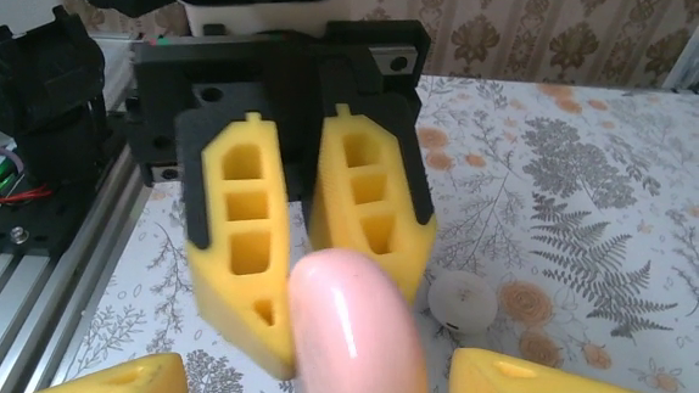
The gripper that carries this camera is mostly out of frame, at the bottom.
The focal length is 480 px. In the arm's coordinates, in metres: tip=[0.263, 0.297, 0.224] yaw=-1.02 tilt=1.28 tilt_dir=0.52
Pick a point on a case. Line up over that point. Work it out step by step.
Case: pixel (358, 370)
Going straight down, the gripper lands at: (318, 374)
Gap right in the picture ~ 0.006 m
Gap up in the picture ~ -0.004 m
Picture right, in the arm's axes = (cos(yaw), sin(yaw)) = (cos(-1.02), sin(-1.02)) = (0.523, -0.852)
Picture up, in the arm's axes = (-sin(yaw), cos(yaw)) = (0.852, 0.523)
Move = gap right * picture right + gap up * picture up = 0.006 * (0.523, -0.852) + (-0.004) * (0.852, 0.523) = (0.000, -0.007) m
Goal = tip + move = (0.263, 0.297) + (0.000, -0.007) = (0.263, 0.290) m
Distance to move = sqrt(0.000**2 + (-0.007)**2) = 0.007 m
Lined up already (within 0.02 m)? 0.007 < 0.02, so yes
